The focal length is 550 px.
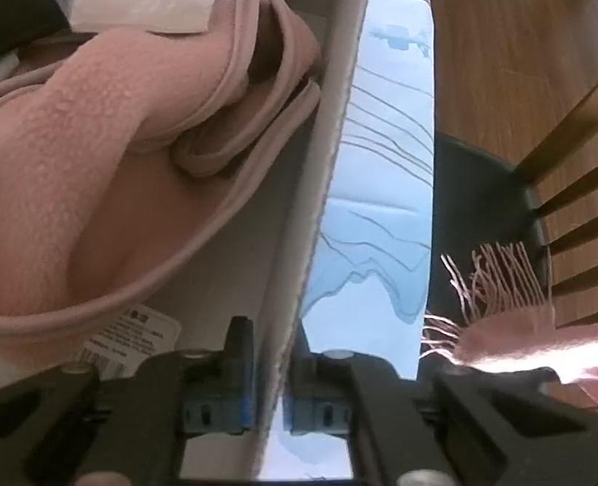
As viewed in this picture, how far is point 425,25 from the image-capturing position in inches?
12.16

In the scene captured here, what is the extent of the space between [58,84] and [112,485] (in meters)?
0.11

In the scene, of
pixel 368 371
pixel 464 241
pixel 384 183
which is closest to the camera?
pixel 368 371

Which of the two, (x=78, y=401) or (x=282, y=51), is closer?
(x=78, y=401)

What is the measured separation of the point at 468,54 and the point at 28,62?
4.332 feet

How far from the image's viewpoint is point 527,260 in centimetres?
60.8

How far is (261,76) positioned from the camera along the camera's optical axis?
0.655 feet

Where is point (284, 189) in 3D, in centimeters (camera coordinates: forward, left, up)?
(23.9, 0.6, 2.3)

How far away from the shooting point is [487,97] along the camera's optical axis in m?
1.25

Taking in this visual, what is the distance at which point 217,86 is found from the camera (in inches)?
6.76

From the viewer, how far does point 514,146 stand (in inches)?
47.63

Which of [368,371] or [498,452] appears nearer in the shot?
[498,452]

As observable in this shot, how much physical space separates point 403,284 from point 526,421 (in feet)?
0.57

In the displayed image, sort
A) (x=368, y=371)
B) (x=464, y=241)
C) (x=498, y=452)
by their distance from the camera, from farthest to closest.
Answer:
(x=464, y=241) > (x=368, y=371) > (x=498, y=452)

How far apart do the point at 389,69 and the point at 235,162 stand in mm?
136

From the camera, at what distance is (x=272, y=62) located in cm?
20.1

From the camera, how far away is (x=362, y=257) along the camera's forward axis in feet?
0.82

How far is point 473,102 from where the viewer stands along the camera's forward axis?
1237 millimetres

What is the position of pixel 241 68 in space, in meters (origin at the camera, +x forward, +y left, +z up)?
(0.177, 0.019, 0.059)

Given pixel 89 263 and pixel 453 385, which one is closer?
pixel 453 385

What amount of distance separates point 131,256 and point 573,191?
0.58m

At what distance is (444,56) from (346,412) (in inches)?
52.17

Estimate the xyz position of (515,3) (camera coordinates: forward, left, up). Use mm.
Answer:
(1406, -648, 691)
